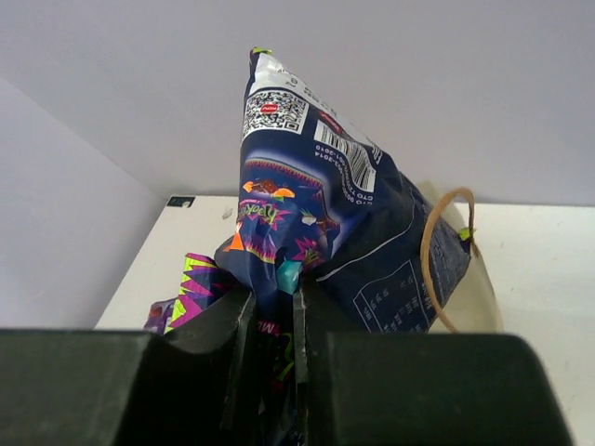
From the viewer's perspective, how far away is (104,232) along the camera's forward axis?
37.16 inches

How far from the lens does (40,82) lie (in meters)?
0.726

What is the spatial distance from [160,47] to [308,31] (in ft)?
0.803

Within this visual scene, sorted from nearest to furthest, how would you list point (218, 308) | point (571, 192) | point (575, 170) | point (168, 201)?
point (218, 308) < point (575, 170) < point (571, 192) < point (168, 201)

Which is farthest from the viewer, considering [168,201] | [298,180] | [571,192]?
[168,201]

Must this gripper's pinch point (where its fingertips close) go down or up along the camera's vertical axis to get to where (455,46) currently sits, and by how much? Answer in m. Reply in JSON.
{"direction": "up", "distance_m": 0.201}

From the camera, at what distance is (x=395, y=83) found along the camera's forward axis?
1.416ft

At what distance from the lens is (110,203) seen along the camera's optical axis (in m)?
0.950

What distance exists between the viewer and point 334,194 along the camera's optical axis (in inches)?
5.46

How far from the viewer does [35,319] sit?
2.726 feet

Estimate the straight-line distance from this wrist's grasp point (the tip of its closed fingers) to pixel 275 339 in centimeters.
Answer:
4.3

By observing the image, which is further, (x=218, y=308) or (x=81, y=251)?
(x=81, y=251)

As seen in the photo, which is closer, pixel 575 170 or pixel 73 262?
pixel 575 170

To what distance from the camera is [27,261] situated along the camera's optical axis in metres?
0.811

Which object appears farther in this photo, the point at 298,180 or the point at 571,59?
the point at 571,59

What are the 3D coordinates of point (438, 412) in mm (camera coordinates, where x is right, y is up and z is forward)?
(12, -15, 30)

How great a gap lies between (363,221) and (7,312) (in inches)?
36.87

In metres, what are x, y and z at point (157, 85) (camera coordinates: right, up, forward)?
(-0.237, 0.241, 0.611)

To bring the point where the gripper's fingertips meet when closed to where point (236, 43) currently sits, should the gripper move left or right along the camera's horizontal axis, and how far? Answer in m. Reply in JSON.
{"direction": "left", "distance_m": 0.073}

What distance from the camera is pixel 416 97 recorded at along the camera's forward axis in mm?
439

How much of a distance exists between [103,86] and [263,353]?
0.723 meters

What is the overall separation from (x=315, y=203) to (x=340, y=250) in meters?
0.023

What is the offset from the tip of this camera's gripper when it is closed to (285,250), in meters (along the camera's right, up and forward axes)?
(0.003, 0.010, -0.033)

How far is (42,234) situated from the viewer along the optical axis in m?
0.830

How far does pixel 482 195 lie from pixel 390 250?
0.441 m

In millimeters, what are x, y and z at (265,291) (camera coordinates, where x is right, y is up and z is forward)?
(-10, -19, 110)

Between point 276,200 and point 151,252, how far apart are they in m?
0.903
